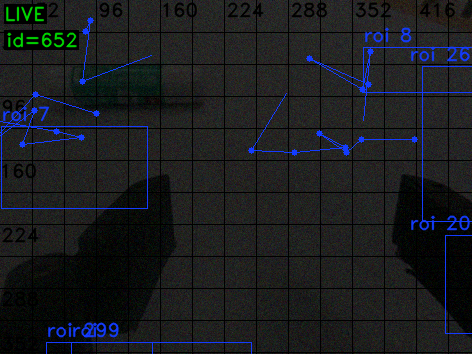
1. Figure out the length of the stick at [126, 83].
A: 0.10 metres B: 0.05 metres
A
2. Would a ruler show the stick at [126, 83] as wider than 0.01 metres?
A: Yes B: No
A
